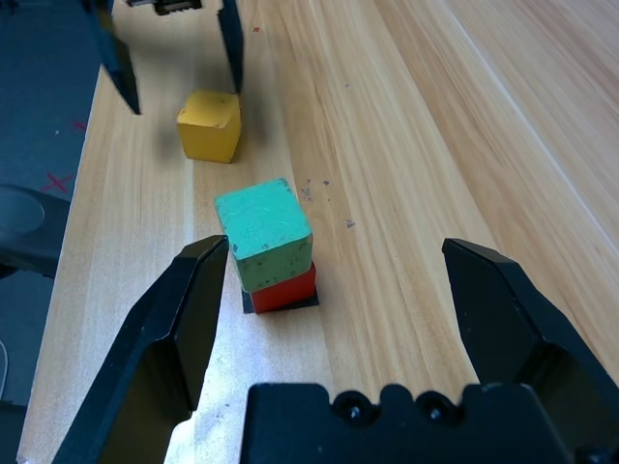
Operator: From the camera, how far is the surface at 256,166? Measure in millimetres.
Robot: 318 millimetres.
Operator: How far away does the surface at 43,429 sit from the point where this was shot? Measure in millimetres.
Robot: 204 millimetres.
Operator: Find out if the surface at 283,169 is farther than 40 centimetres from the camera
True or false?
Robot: False.
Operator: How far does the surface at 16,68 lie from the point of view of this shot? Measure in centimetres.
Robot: 157.2 centimetres.
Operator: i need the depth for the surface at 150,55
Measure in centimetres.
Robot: 39.7 centimetres.
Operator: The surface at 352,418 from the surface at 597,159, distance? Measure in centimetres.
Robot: 36.7 centimetres.
